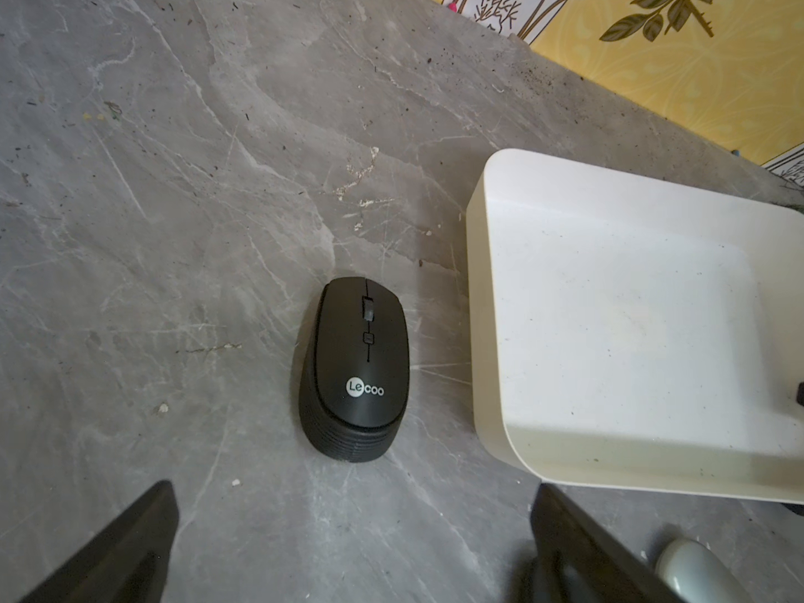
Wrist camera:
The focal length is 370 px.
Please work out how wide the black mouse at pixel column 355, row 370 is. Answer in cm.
6 cm
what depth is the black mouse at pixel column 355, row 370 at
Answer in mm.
194 mm
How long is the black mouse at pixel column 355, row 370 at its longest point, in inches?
4 in
